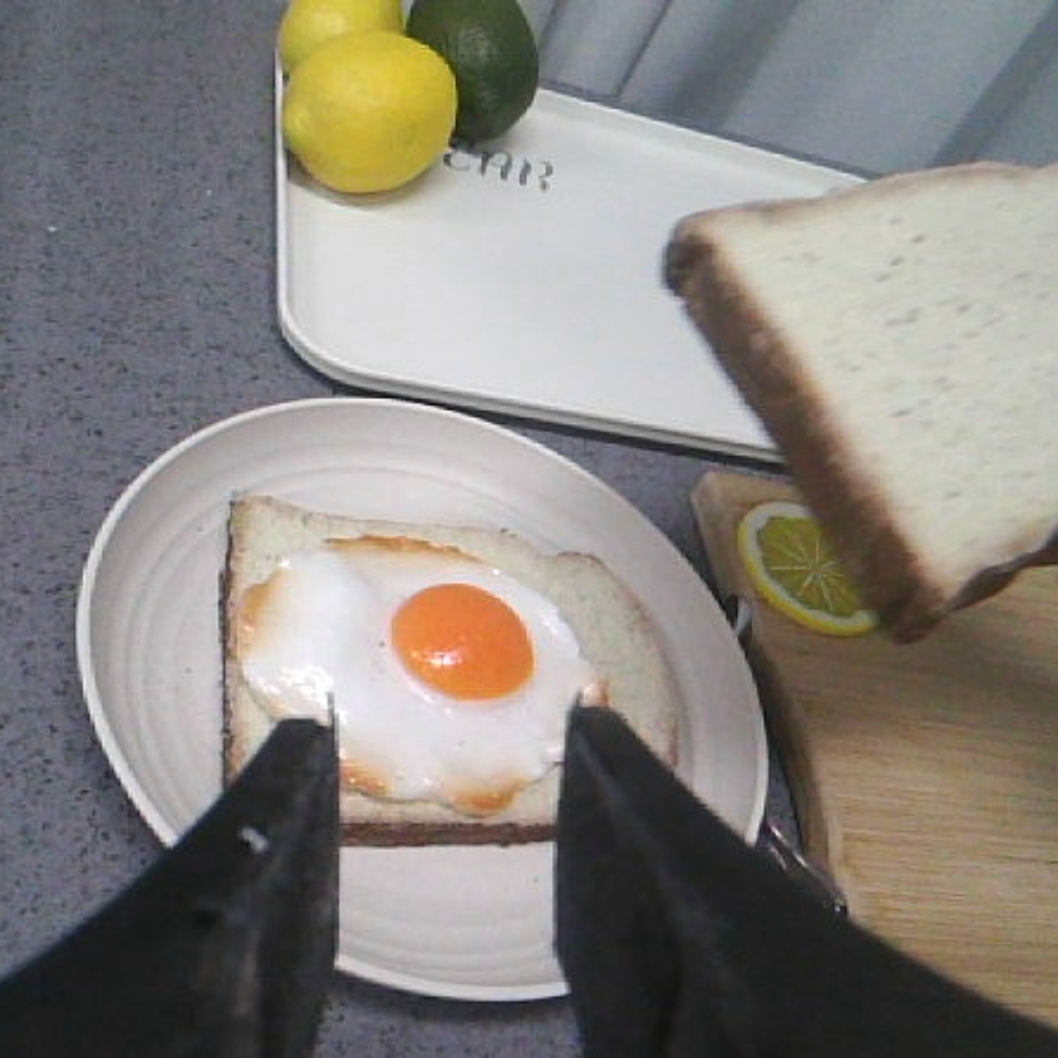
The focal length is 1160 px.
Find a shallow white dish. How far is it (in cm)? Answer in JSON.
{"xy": [440, 919], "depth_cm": 29.5}
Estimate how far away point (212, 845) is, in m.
0.09
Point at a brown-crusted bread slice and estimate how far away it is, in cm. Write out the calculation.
Pixel: (957, 349)
Opposite edges: (896, 177), (1049, 563)
Size in the image = sqrt((1049 - 896)^2 + (563 - 177)^2) = 415 px
Real size: about 9.5 cm
Distance = focal length * real size / size in the image = 1160 * 9.5 / 415 = 26.6 cm
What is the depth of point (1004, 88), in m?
0.74
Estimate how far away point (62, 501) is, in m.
0.35
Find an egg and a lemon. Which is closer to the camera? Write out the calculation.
Egg: pixel (447, 670), depth: about 31.8 cm
Lemon: pixel (800, 575), depth: about 40.4 cm
Depths: 31.8 < 40.4
Closer to the camera: egg
